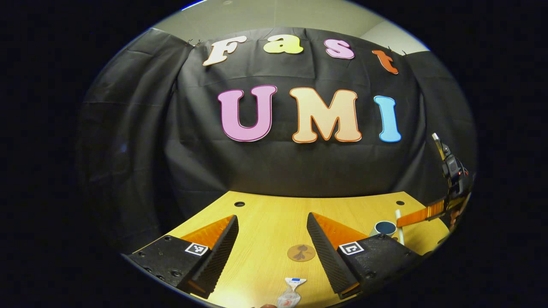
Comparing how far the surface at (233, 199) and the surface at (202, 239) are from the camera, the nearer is the surface at (202, 239).
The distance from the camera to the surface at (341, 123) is 0.586 m.
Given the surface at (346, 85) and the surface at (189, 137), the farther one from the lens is the surface at (189, 137).
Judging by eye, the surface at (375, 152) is 0.577 m from the camera.
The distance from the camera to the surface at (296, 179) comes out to 0.676 m.
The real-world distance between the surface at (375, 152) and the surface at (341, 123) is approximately 0.260 m.
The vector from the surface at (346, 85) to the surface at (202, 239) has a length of 0.814 m.
